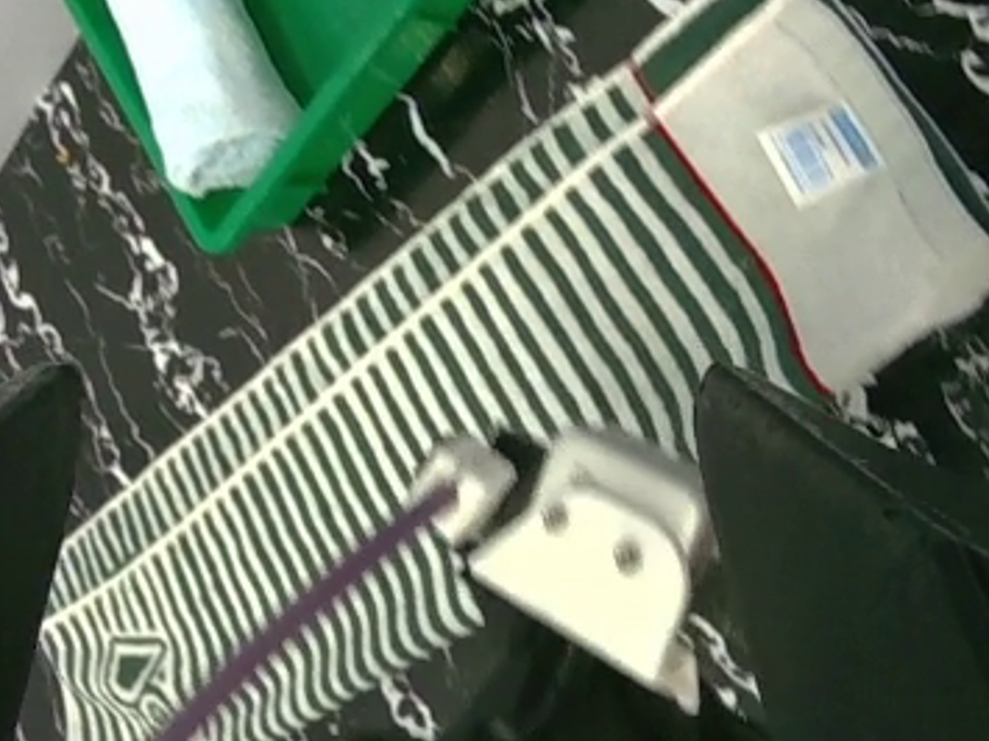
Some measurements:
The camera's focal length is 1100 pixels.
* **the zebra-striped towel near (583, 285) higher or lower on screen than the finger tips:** higher
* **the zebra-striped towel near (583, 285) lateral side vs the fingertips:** right
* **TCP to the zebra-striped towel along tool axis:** 24.4 centimetres
